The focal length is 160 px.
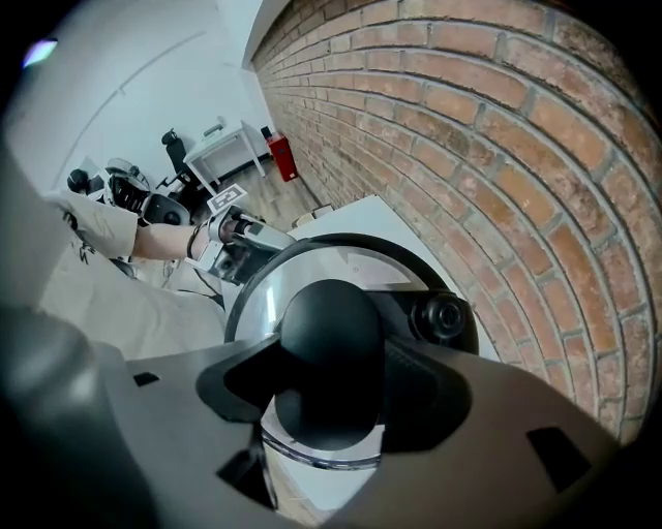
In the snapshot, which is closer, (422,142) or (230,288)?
(422,142)

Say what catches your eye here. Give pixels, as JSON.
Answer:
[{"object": "black valve", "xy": [445, 315]}]

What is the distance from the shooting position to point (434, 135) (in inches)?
8.61

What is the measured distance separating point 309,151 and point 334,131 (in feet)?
1.653

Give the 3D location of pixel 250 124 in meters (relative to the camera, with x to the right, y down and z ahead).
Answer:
(-1.122, -1.905, 1.662)

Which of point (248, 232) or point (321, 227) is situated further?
point (321, 227)

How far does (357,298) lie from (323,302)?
0.87 inches

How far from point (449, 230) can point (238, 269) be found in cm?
43.1

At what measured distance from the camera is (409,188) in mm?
362

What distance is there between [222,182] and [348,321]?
10.222 ft

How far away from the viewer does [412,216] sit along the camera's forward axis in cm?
40.3

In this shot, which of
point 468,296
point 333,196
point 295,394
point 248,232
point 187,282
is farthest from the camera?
point 187,282

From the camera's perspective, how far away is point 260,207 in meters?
1.707

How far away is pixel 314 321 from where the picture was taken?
0.093 metres

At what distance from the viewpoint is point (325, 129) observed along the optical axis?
0.600 meters

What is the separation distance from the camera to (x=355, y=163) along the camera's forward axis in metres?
0.541

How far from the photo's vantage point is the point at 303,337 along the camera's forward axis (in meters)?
0.091

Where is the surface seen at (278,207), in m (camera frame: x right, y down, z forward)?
(-0.572, -0.578, 1.645)
